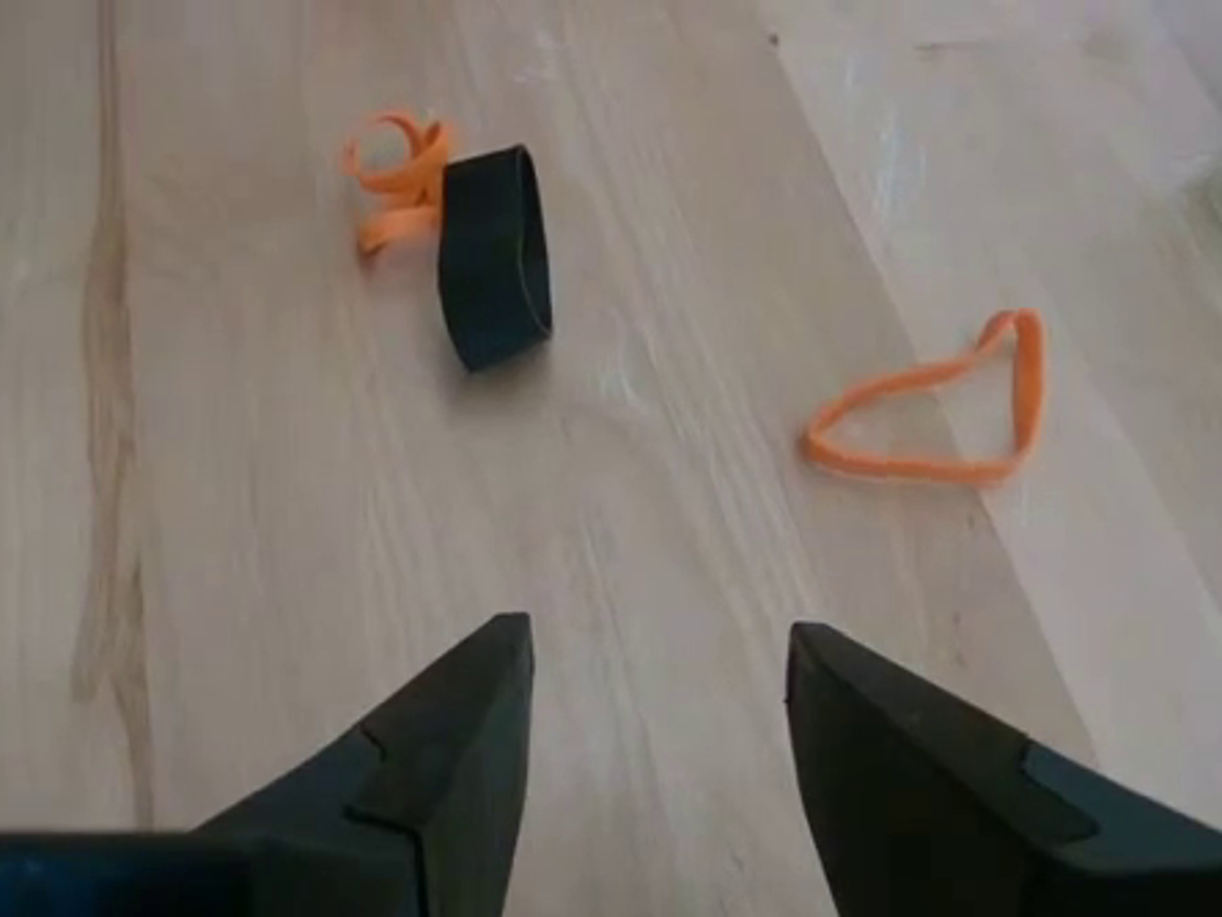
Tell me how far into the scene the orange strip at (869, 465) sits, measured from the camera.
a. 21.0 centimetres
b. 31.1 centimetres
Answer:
a.
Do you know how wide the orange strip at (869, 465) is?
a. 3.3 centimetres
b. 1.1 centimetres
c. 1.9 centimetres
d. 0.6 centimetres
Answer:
a.
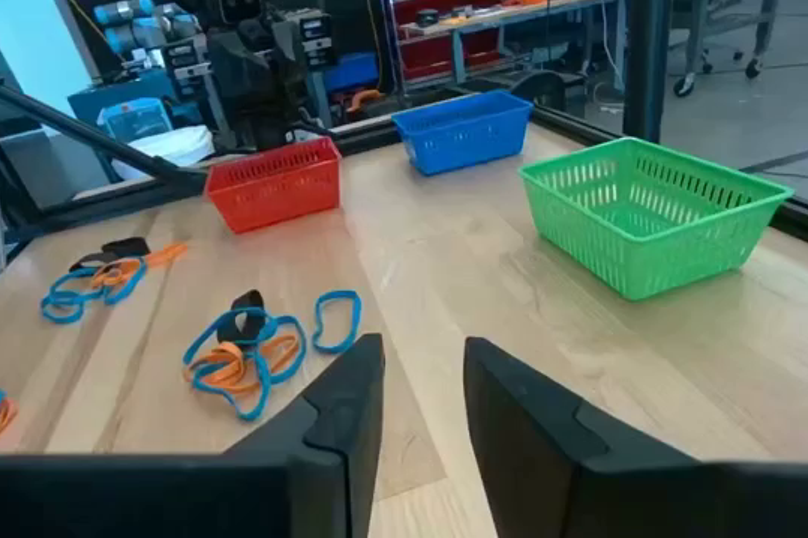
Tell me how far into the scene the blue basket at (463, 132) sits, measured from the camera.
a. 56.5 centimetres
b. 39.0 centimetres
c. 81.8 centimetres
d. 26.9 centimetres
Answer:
a.
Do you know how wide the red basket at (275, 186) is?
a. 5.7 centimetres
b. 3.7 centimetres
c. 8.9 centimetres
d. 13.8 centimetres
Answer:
d.
